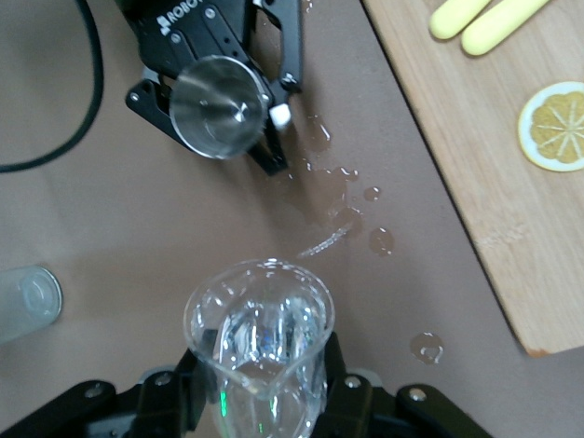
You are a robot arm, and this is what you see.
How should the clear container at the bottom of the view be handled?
Grip it gently and keep it upright
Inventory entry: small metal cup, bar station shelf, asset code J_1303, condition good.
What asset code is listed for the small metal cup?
The asset code listed is J_1303.
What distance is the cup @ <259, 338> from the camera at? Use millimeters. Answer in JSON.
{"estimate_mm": 150}
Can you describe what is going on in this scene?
A black gripper at the bottom of the view is holding a clear glass or beaker, while another robot gripper across the table holds a small metal cup. Drops of liquid are scattered on the table between them. A wooden board with a lemon slice and light green handles on it sits to the right, and another clear container is on the left.
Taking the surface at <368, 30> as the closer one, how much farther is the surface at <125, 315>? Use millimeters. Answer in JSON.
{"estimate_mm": 92}
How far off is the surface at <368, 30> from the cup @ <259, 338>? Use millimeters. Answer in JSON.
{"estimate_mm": 255}
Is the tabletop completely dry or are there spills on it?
It has liquid spilled on it
